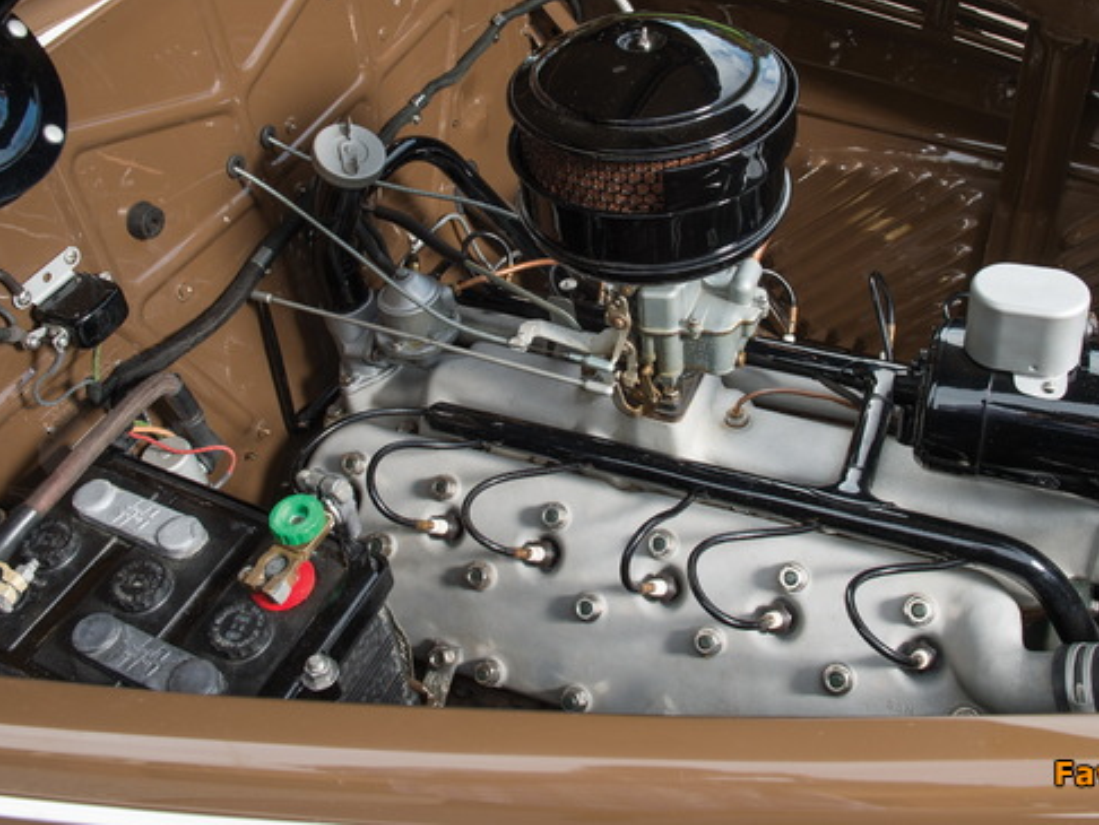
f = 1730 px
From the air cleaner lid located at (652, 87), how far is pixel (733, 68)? 0.054 m.
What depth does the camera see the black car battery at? 1.084 m.
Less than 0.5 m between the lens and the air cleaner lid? Nope.
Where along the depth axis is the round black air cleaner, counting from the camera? 1.029 m.
